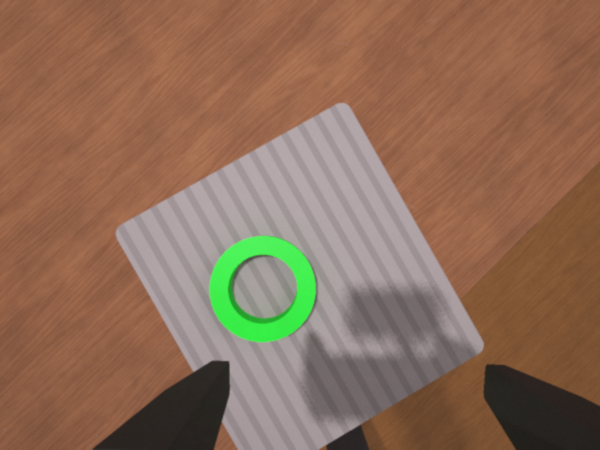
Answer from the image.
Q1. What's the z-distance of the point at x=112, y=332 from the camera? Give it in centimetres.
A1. Looks like 40.0 centimetres.

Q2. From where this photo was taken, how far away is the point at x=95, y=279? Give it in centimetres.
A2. Depth: 40.0 centimetres.

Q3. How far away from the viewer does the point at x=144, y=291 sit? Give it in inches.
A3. Around 15.8 inches.

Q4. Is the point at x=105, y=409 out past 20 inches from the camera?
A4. no

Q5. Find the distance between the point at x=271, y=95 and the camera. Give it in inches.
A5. Roughly 16.0 inches from the viewpoint.

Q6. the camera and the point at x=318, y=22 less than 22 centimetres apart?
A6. no

